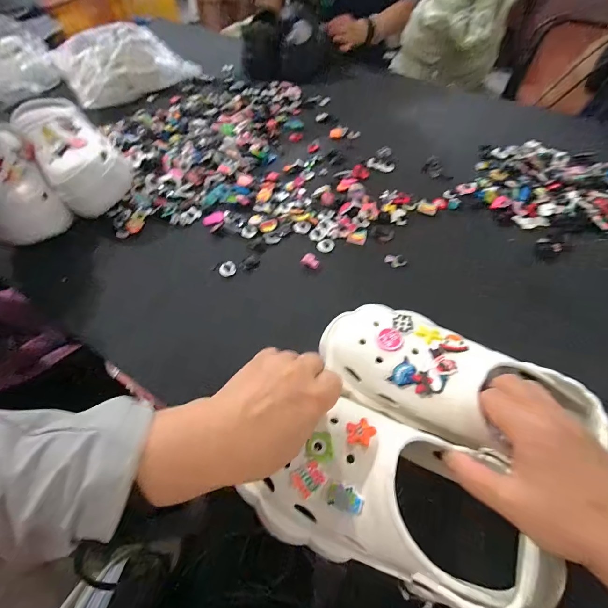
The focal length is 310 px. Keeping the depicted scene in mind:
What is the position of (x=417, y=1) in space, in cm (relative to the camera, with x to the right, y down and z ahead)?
(71.3, -190.0, 197.6)

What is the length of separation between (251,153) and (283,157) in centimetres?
6.5

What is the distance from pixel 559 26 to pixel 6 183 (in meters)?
1.708

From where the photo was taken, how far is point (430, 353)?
0.956ft

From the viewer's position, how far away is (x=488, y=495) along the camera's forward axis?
212 mm

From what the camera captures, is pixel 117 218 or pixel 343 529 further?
pixel 117 218

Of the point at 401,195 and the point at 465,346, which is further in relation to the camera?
the point at 401,195

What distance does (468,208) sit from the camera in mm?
534

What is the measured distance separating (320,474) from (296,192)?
456 millimetres

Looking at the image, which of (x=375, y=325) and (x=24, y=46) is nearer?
(x=375, y=325)

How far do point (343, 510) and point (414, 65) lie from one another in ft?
9.232

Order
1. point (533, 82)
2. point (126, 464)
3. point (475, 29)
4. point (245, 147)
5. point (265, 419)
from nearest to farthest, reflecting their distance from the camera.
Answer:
point (126, 464)
point (265, 419)
point (245, 147)
point (533, 82)
point (475, 29)

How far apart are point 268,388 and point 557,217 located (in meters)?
0.560

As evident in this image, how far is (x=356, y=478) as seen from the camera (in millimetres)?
239

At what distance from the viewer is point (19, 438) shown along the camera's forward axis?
17.3 centimetres

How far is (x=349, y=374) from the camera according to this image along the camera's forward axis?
0.317 m

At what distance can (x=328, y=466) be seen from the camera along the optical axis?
0.249m

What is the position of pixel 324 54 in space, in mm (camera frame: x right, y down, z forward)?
(56, -676, 853)

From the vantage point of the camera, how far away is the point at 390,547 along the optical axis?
21.9 cm

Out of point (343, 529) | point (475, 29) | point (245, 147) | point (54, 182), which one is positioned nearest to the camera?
point (343, 529)

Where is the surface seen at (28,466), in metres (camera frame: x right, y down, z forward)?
(-0.143, 0.084, 0.163)

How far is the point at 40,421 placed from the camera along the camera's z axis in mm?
192

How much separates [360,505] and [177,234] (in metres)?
0.456
